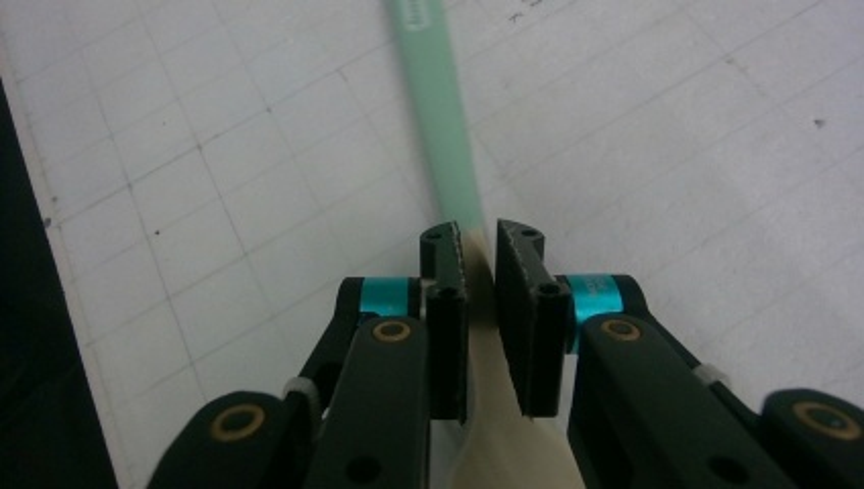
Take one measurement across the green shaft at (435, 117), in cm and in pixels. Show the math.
Real size ≈ 1.3 cm
Edge pixels: (417, 121), (463, 112)
Size in the image = √((463 - 417)² + (121 - 112)²) = 47 px
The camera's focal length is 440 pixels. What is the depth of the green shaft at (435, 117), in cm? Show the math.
Depth = focal length · real size / size in the image = 440 · 1.3 / 47 = 12.2 cm
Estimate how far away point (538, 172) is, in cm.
11.9
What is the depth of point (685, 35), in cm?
12.6
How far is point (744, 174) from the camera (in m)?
0.113
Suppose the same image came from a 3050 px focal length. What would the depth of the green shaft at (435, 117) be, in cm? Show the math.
Depth = focal length · real size / size in the image = 3050 · 1.3 / 47 = 84.4 cm
